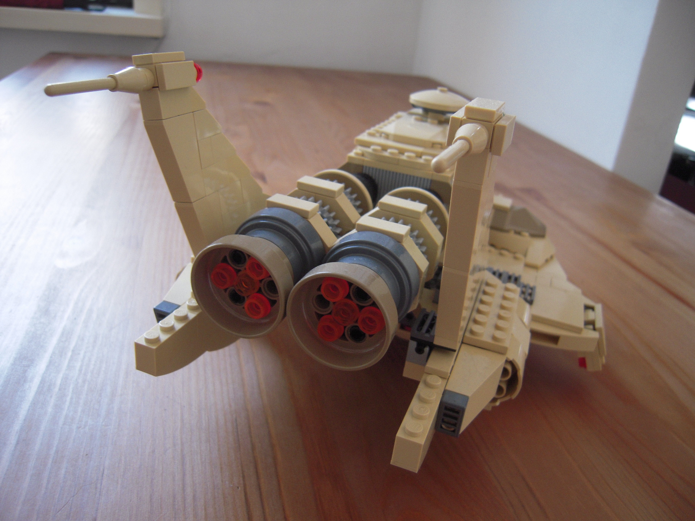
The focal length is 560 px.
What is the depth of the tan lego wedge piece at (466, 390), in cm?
18.9
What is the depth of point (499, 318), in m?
0.216
